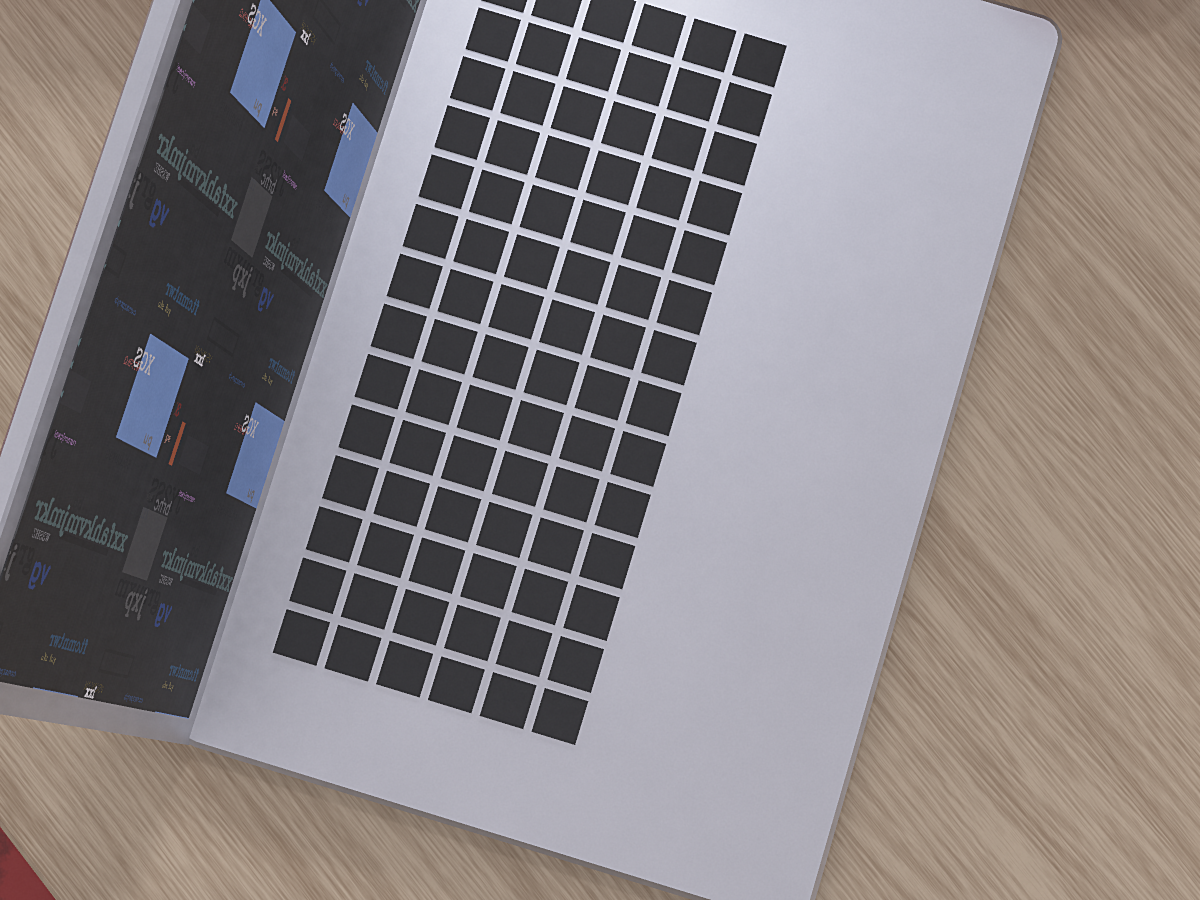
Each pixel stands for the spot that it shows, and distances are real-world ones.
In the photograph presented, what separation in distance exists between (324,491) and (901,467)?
0.205m

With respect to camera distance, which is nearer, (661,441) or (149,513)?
(149,513)

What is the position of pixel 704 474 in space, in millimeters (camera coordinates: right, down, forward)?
(37, 9, 875)

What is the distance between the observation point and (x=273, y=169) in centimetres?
78.9

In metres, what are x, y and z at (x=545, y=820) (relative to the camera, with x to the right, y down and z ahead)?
(-0.019, 0.129, 0.860)

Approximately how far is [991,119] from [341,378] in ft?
0.828

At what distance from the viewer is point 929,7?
897mm

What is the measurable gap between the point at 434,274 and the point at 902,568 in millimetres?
197

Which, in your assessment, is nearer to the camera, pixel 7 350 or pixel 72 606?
pixel 72 606

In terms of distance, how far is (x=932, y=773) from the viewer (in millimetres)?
875

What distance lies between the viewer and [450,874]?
869mm

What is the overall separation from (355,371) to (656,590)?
0.132 metres

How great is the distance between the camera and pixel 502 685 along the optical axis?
0.865m

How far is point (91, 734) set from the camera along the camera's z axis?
0.874 m

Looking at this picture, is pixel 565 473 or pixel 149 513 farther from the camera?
pixel 565 473

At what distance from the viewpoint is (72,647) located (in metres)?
0.735

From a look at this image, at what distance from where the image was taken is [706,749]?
0.864m

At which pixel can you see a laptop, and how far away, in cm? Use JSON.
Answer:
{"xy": [517, 404], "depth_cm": 87.8}
